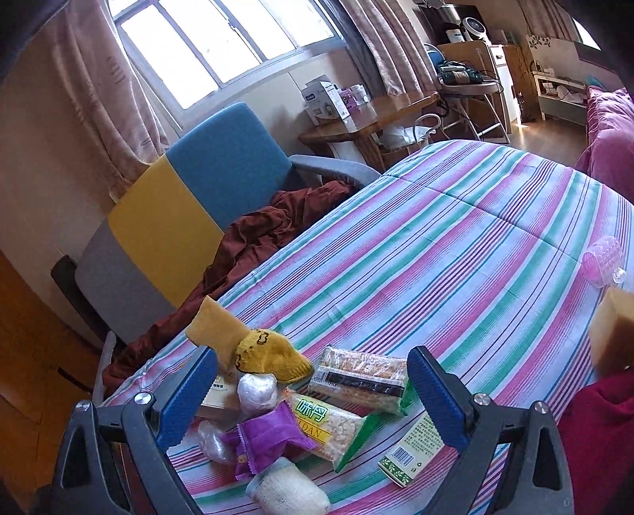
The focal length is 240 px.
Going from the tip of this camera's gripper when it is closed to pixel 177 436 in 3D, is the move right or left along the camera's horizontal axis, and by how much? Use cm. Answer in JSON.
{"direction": "left", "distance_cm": 4.9}

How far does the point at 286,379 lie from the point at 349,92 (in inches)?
49.01

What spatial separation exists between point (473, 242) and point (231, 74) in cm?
135.0

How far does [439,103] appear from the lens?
1.06 metres

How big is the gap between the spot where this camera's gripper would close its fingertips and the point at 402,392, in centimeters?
10.7

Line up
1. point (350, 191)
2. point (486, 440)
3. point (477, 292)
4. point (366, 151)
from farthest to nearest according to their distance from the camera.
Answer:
point (366, 151) > point (350, 191) > point (477, 292) > point (486, 440)

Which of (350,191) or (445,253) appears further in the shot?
(350,191)

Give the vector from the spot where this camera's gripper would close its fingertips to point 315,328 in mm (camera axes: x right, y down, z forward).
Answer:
(3, 28, 168)

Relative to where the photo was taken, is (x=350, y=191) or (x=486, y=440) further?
(x=350, y=191)

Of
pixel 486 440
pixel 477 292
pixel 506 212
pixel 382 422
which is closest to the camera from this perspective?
pixel 486 440

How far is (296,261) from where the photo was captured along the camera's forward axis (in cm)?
41.1

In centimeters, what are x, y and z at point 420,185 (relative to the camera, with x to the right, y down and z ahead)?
(19.4, -16.3, 38.4)

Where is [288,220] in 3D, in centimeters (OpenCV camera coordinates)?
(-6.2, -14.8, 62.8)

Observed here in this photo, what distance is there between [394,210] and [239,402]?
35.7 centimetres

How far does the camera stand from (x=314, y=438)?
18.1 cm

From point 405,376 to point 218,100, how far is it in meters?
1.34

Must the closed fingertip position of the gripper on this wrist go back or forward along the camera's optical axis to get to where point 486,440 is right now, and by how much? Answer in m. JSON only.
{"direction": "back", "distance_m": 0.087}

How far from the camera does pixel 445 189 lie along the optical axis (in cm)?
34.5

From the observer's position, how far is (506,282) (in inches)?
7.87

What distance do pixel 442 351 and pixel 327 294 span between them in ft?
0.56

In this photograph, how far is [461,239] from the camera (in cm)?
27.0

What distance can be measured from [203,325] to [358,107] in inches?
47.89

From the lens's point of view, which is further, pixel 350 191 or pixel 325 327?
pixel 350 191

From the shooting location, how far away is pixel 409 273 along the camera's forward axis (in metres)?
0.28

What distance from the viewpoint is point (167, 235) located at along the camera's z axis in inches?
32.35

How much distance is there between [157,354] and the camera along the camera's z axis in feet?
1.45

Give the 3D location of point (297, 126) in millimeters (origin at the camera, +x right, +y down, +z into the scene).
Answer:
(-77, -785, 1108)
